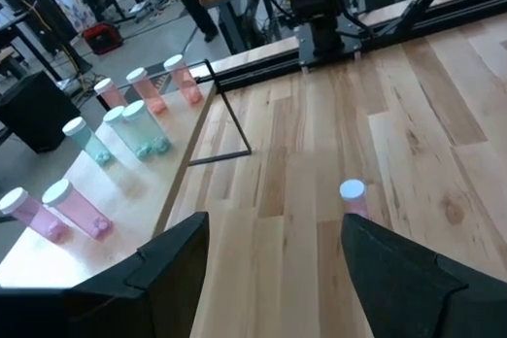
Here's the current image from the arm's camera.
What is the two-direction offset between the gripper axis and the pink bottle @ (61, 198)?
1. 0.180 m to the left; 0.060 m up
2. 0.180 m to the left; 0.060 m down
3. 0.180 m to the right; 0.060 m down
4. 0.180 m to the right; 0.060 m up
2
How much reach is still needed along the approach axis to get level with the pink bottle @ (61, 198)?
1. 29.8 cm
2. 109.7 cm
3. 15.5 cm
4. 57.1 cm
3
